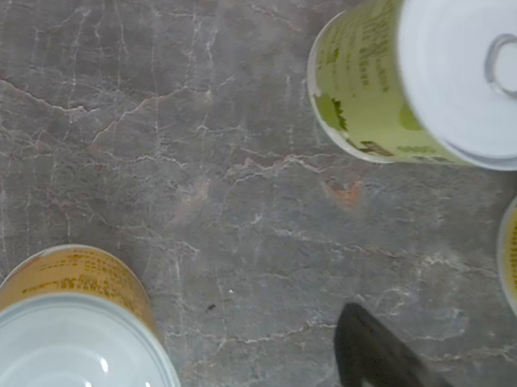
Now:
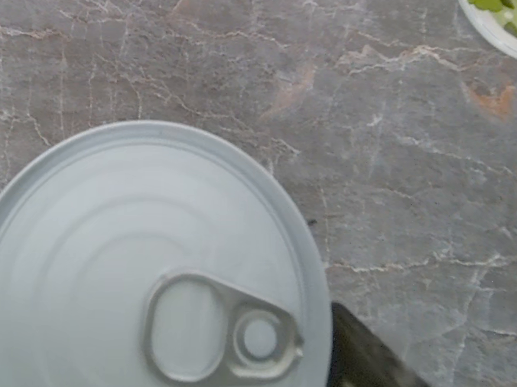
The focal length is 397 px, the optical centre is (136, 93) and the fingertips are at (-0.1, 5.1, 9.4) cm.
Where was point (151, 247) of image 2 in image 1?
[59, 382]
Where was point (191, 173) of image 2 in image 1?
[86, 325]
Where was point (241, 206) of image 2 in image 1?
[123, 343]
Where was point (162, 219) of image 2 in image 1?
[67, 361]
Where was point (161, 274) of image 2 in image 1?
out of view
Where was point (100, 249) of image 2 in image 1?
out of view
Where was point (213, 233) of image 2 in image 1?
[104, 367]
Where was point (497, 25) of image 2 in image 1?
[342, 138]
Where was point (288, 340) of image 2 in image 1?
out of view
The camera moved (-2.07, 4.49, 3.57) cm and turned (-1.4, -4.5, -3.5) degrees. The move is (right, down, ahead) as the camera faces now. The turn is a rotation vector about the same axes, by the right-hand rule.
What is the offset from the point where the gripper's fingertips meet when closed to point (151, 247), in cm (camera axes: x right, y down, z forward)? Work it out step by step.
Match in image 1: (59, 382)
Lens distortion: small, but non-square pixels can throw off triangulation
Depth ≈ 8.3 cm
Right of the camera ≈ 0.3 cm
Down from the camera ≈ 3.0 cm
From the fingertips = (right, down, depth) - fingertips = (0.3, 3.0, 8.3) - (-0.1, 5.1, 9.4) = (0.4, -2.1, -1.1) cm
Between the fingers? no
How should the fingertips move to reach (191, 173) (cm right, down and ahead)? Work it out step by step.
Match in image 1: (86, 325)
Lens distortion: small, but non-square pixels can throw off triangulation
Depth ≈ 8.4 cm
Right of the camera = (x - centre x) * depth / focal length = (191 - 136) * 8.4 / 397 = 1.2 cm
Down from the camera = (y - centre y) * depth / focal length = (173 - 93) * 8.4 / 397 = 1.7 cm
From the fingertips = (right, down, depth) - fingertips = (1.2, 1.7, 8.4) - (-0.1, 5.1, 9.4) = (1.3, -3.4, -1.0) cm
Between the fingers? no
